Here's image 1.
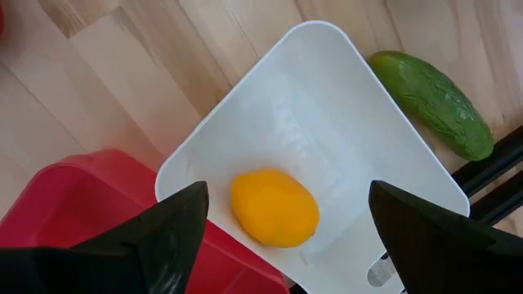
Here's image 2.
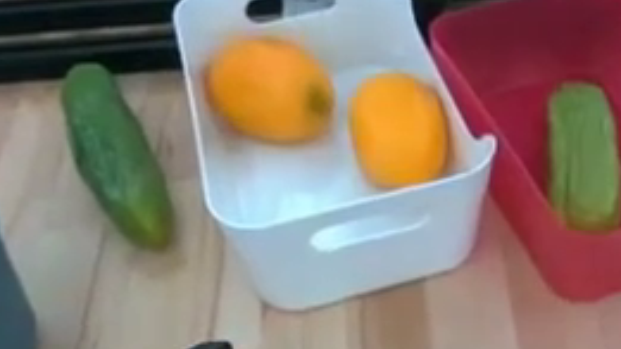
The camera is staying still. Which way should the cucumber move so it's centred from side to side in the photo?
Right.
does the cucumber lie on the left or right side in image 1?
Right.
